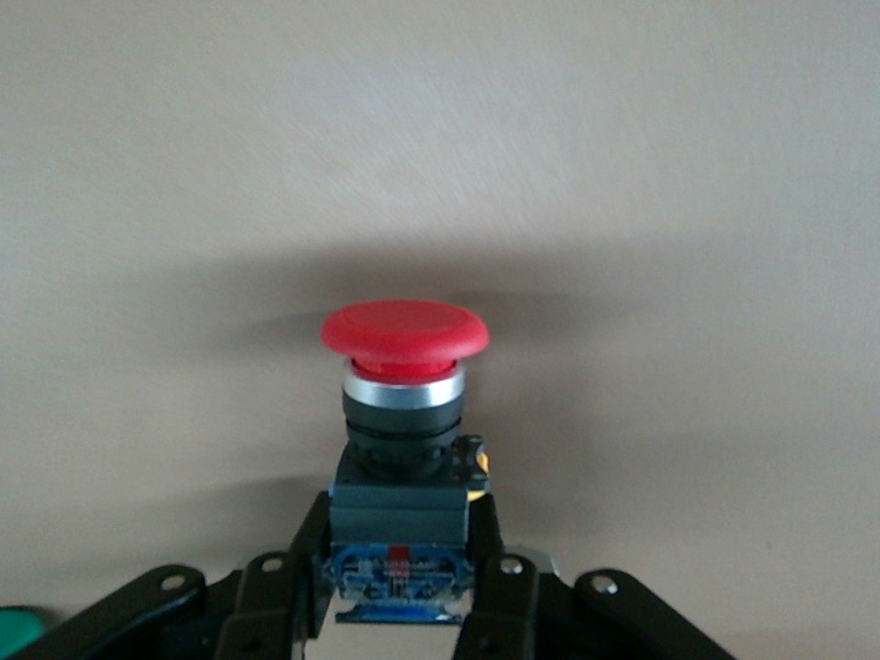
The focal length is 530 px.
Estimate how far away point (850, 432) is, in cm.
16.3
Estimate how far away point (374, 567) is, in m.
0.127
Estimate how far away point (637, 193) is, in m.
0.147
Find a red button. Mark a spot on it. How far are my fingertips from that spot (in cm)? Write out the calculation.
Where the fingertips would meet: at (408, 525), depth: about 16.4 cm
Red button: at (395, 340), depth: about 11.9 cm
Forward = object depth - fingertip depth = 11.9 - 16.4 = -4.5 cm
Right of the fingertips: about 0.0 cm
Down from the fingertips: about -5.8 cm
Distance = sqrt(forward^2 + right^2 + down^2) = sqrt((-4.5)^2 + 0.0^2 + (-5.8)^2) = 7.3 cm
